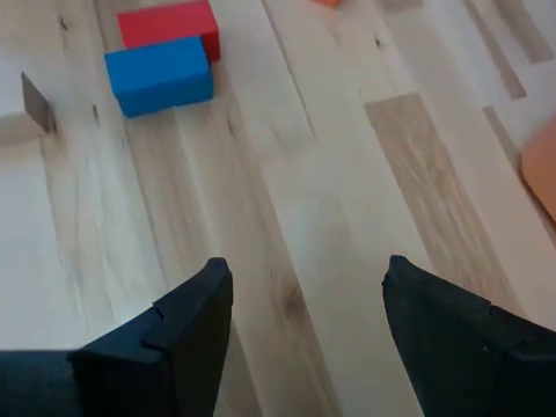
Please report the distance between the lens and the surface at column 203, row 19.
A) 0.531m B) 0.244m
B
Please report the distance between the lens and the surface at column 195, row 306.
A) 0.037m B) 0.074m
B
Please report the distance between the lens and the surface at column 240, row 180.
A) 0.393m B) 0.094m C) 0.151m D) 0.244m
D
